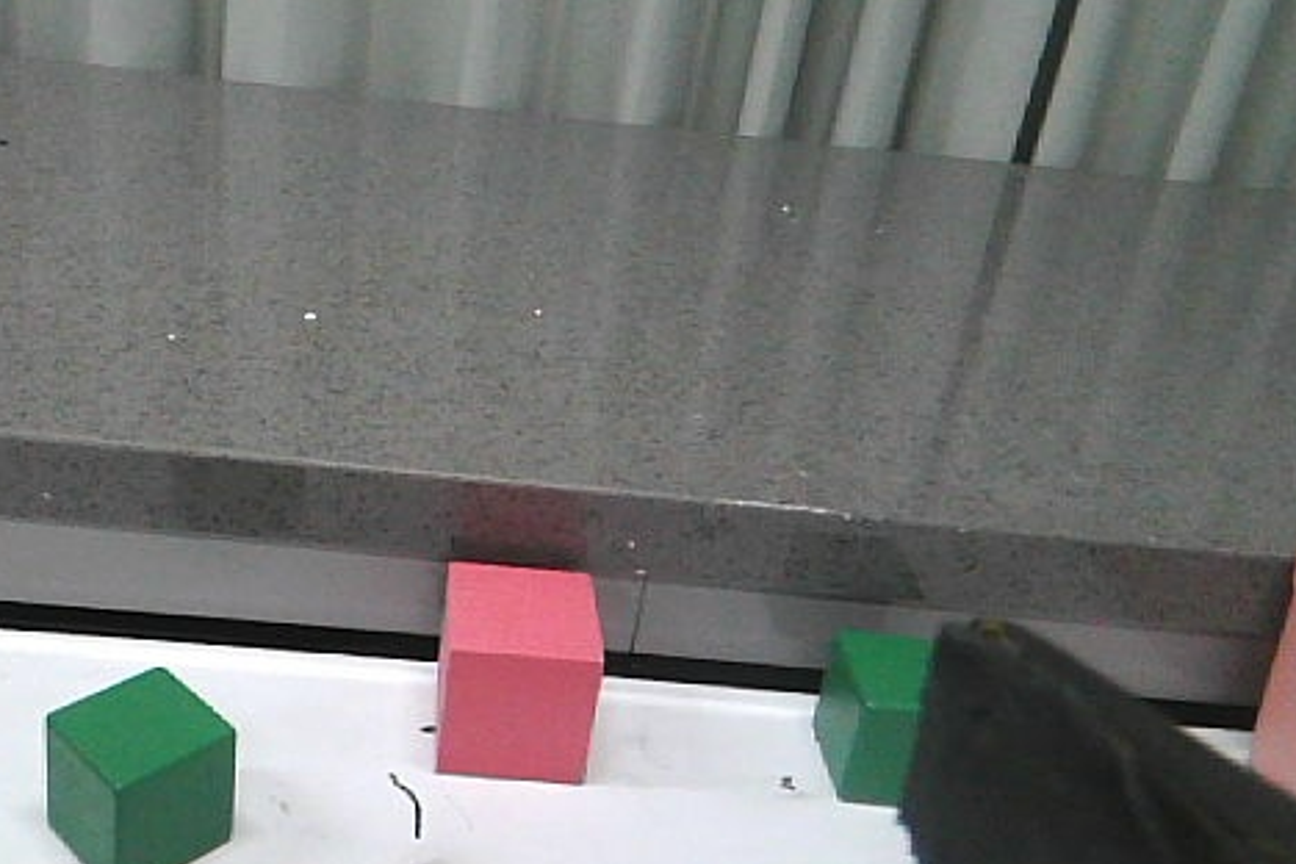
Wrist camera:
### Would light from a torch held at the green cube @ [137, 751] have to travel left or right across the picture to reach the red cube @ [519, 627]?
right

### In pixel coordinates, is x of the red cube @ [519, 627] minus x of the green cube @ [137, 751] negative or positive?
positive

